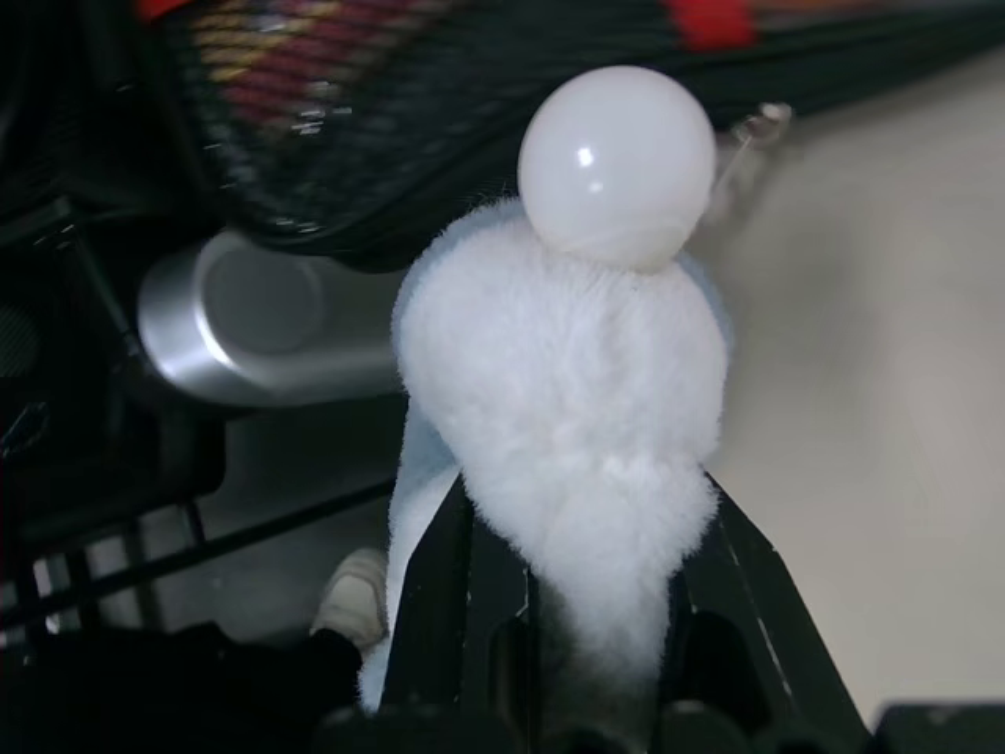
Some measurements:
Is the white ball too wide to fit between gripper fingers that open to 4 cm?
no
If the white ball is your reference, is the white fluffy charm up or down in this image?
down
